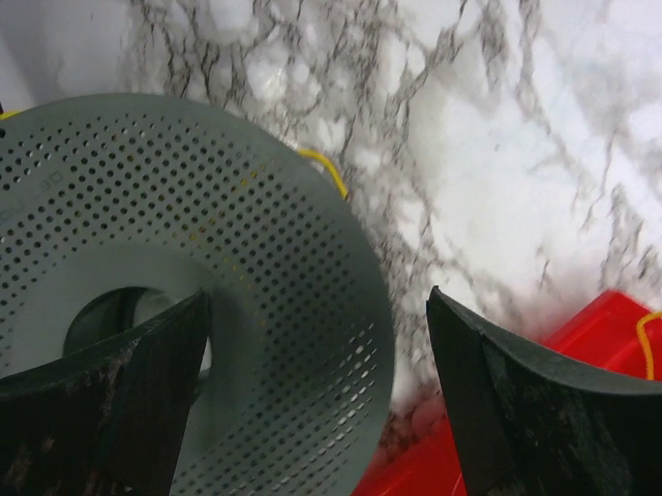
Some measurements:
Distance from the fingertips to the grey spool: 7.1 cm.
